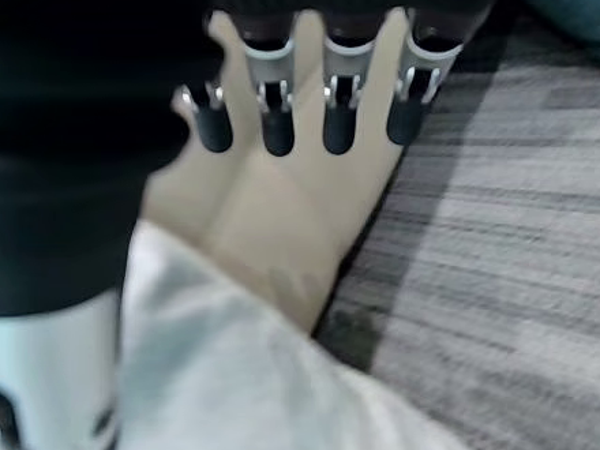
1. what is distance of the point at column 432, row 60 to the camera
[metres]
0.119 metres
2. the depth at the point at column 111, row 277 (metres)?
0.077 metres
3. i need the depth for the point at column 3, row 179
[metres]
0.053 metres
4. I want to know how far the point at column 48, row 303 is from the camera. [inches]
2.7 inches
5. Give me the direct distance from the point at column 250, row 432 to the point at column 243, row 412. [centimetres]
0.7 centimetres
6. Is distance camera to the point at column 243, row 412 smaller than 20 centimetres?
yes
